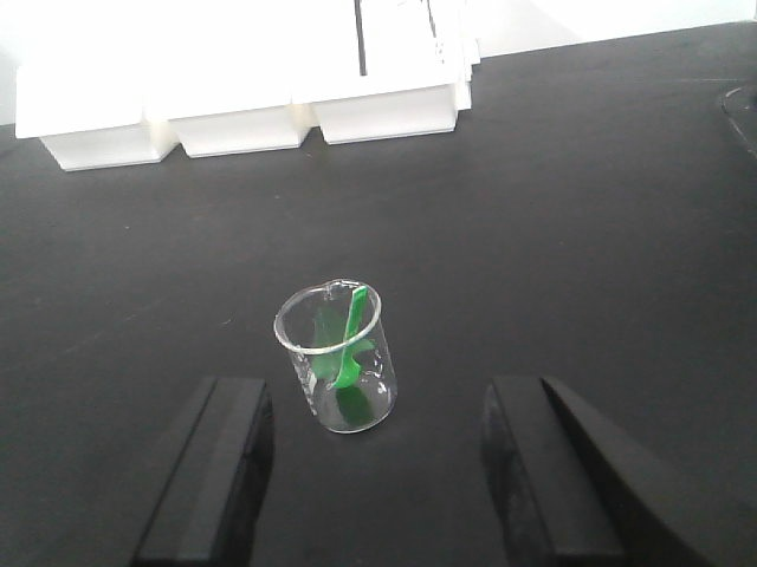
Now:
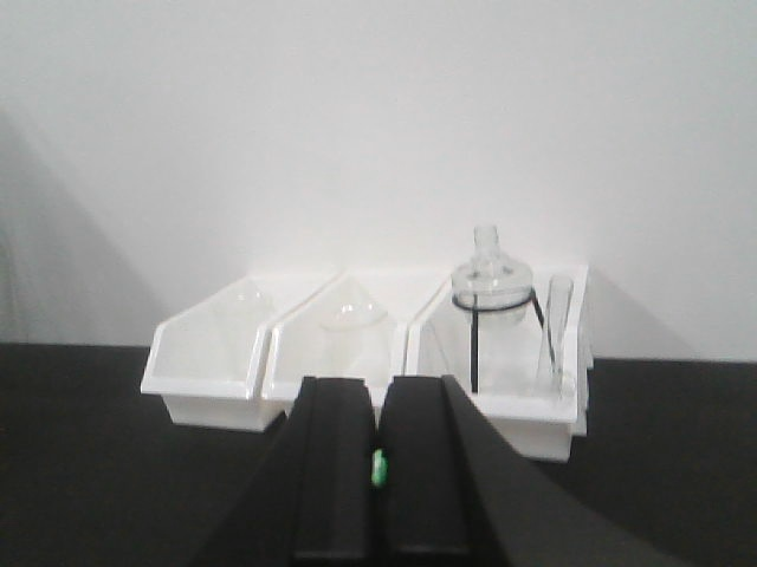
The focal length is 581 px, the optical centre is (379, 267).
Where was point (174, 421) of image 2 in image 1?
[63, 167]
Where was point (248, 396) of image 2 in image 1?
[136, 123]
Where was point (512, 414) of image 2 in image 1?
[395, 87]
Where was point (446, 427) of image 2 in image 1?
on the gripper
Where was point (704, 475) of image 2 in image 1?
[573, 118]
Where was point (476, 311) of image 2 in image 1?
out of view
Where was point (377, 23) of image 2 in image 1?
out of view
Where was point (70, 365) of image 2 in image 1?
out of view
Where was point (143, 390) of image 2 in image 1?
[19, 136]
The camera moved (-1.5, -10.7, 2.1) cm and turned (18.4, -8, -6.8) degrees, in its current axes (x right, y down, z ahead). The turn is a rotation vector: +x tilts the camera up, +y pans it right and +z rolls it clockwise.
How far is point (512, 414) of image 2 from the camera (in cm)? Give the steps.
In image 1: (395, 87)
Lens distortion: small
Without the rotation = (395, 87) rotated by (-18.4, 8, 6.8) degrees = (485, 285)
Parallax in y = 285 - 414 = -129 px
Pixels from centre = 285 - 267 = 18 px
Depth = (focal length * move down - pixels from centre * move ahead) / parallax = (581 * (-10.7) - 18 * 2.1) / (-129) = (-6216.7 - 37.8) / (-129) = -6254.5 / (-129) = 48.5 cm
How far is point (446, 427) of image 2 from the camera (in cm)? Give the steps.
In image 1: it moves with the camera, so can't triangulate
Estimated depth: about 10.3 cm
